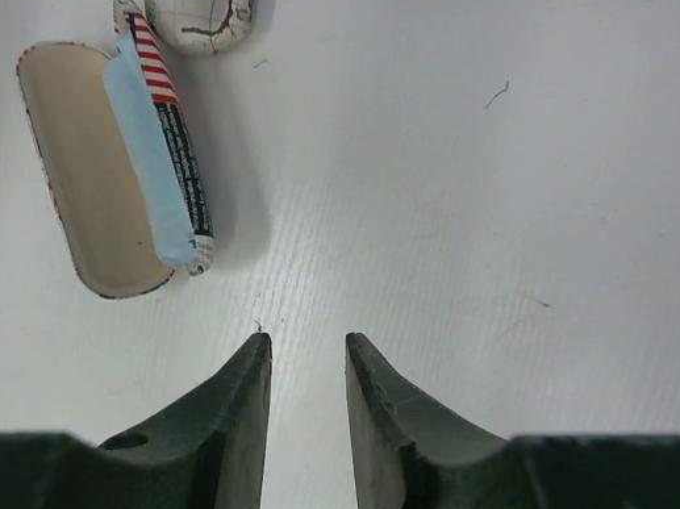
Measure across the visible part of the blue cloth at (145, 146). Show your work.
True span: about 13.1 cm
Endpoints: (118, 57), (182, 263)
Apparent span = sqrt((182 - 118)^2 + (263 - 57)^2) = 216 px
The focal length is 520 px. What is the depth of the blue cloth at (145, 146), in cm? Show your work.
Distance from the camera = focal length * true span / apparent span = 520 * 13.1 / 216 = 31.5 cm
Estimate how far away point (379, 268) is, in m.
0.287
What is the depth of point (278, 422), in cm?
31.0
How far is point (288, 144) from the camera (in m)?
0.298
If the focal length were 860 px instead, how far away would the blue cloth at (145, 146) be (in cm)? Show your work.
Distance from the camera = focal length * true span / apparent span = 860 * 13.1 / 216 = 52.2 cm
